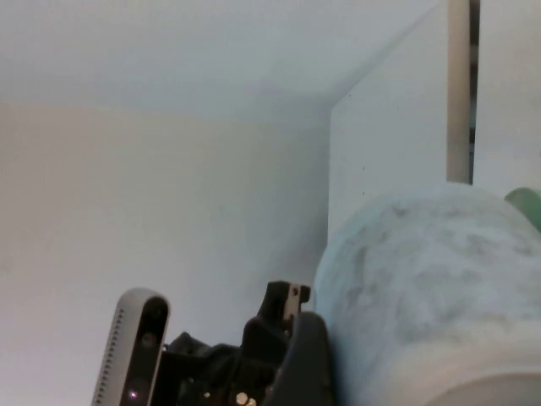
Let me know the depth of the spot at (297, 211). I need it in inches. 59.1in
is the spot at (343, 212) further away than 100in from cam nope
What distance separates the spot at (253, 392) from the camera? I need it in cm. 26.9cm
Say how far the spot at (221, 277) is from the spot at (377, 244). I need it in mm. 1395mm
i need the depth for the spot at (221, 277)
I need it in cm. 148.5cm
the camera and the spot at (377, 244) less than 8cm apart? nope
